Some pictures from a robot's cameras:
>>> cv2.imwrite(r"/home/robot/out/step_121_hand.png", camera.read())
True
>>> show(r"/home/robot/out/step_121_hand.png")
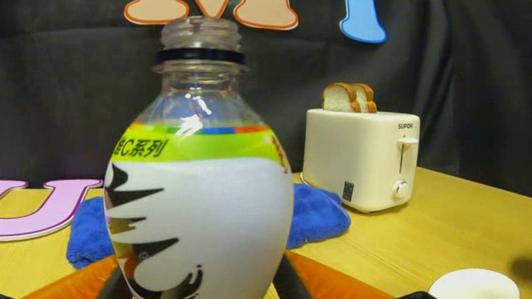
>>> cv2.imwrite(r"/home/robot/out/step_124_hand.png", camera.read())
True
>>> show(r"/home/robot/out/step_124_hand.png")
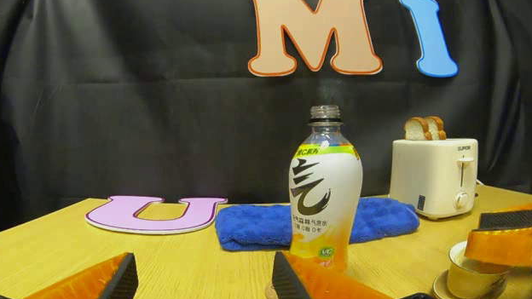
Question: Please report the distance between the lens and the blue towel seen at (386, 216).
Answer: Approx. 400 mm

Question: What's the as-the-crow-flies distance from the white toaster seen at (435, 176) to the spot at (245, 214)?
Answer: Approx. 345 mm

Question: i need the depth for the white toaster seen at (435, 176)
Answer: Approx. 412 mm

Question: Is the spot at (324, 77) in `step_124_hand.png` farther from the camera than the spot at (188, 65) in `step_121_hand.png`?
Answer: Yes

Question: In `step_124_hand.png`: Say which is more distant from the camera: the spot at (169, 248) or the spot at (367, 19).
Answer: The spot at (367, 19)

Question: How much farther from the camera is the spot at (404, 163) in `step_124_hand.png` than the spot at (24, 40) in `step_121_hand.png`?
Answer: 207 mm

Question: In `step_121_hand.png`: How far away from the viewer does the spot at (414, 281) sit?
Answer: Approx. 210 mm

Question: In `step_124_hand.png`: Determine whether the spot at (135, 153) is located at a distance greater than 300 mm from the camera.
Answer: Yes

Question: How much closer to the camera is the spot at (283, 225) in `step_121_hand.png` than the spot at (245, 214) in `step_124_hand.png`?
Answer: 369 mm

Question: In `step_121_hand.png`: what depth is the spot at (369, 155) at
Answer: Approx. 351 mm

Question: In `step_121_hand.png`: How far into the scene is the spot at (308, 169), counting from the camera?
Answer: Approx. 485 mm

